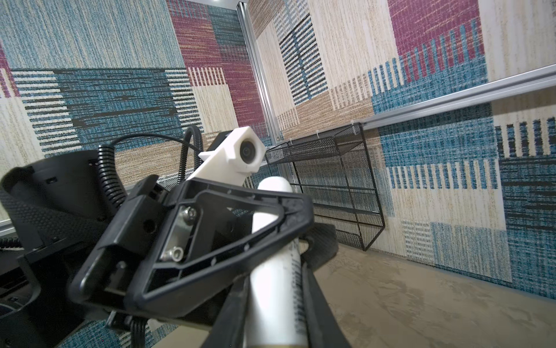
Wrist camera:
Input: Looking at this frame, how far are the fingertips from the barrel at (272, 286)? In centimetres, please. Return JSON.
Output: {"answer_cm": 1.9}
